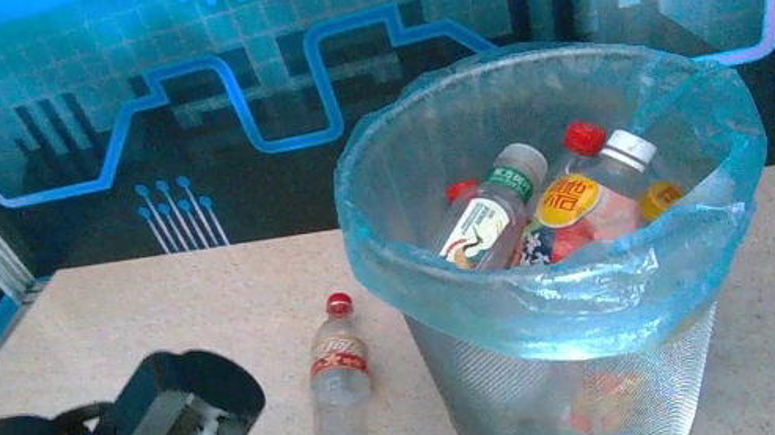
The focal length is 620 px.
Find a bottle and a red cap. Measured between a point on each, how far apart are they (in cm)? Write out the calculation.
Bottle: pixel (340, 377), depth ≈ 60.9 cm
Red cap: pixel (585, 138), depth ≈ 49.0 cm
Gap in the image plane ≈ 28.9 cm
Depth gap = 60.9 - 49.0 = 11.9 cm
Distance = √(gap in the image plane² + depth gap²) = √(28.9² + 11.9²) = 31.3 cm
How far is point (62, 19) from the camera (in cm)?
76.2
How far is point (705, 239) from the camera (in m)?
0.311
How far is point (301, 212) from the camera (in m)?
0.891
